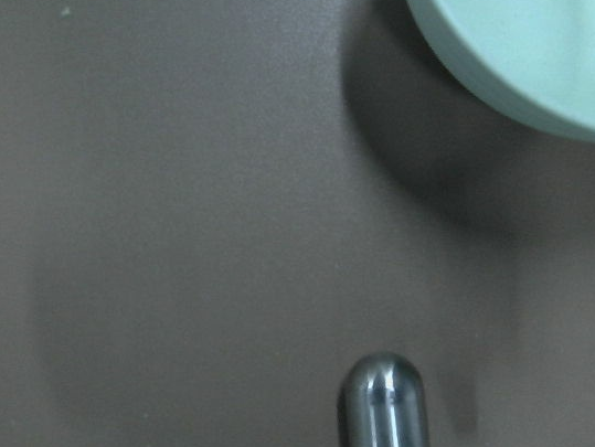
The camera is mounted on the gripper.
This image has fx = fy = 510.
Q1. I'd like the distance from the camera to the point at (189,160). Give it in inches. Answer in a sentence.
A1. The range from the camera to the point at (189,160) is 6.8 in.

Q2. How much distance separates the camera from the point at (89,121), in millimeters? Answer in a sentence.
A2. The camera sees the point at (89,121) at a depth of 173 mm.

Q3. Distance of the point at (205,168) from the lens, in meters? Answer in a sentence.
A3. The distance from the camera to the point at (205,168) is 0.173 m.

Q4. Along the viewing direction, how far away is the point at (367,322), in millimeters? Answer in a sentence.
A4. The camera sees the point at (367,322) at a depth of 171 mm.

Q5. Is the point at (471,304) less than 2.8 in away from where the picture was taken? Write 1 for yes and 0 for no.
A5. 0

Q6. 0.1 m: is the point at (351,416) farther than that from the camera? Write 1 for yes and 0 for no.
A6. 1

